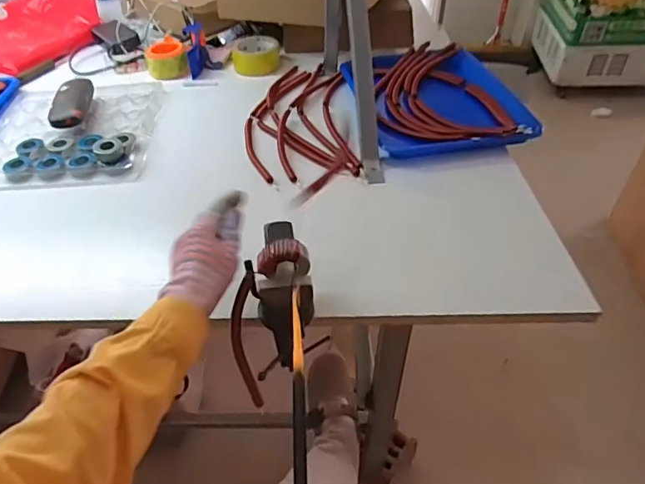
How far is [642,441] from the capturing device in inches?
55.97

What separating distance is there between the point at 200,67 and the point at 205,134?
22.9cm

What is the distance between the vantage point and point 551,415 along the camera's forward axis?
4.722 ft

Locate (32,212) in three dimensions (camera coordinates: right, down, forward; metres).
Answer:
(-0.452, -0.045, 0.731)

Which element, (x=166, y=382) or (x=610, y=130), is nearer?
(x=166, y=382)

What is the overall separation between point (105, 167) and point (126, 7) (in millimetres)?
697

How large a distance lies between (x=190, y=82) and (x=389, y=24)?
420 mm

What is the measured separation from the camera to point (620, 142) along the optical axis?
6.890ft

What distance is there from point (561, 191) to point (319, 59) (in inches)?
66.24

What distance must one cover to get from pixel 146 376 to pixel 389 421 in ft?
2.13

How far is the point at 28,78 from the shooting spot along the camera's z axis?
100.2 centimetres

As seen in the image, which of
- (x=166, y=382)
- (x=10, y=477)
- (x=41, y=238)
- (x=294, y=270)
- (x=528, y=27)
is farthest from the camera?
(x=528, y=27)

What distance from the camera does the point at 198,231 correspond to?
0.47m

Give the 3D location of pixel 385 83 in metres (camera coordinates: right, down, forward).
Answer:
(0.110, -0.284, 0.915)

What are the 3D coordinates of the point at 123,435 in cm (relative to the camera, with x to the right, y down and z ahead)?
(-14.5, 14.1, 35.4)

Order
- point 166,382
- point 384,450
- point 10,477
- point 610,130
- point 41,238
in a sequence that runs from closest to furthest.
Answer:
point 10,477
point 166,382
point 41,238
point 384,450
point 610,130

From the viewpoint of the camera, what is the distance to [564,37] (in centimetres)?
214.2

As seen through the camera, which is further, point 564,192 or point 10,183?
point 564,192

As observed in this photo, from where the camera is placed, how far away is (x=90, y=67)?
1061 millimetres

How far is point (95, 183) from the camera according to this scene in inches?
30.09

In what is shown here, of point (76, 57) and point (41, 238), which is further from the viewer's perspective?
point (76, 57)

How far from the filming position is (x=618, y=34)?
2.07 m

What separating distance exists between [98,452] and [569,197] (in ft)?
7.67
